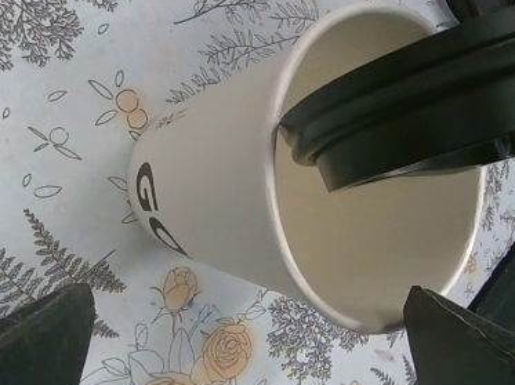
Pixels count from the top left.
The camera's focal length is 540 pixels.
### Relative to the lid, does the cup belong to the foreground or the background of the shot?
The background.

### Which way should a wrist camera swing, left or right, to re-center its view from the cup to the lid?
Right.

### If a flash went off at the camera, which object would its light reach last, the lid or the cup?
The cup.

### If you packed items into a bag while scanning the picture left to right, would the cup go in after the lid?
No.

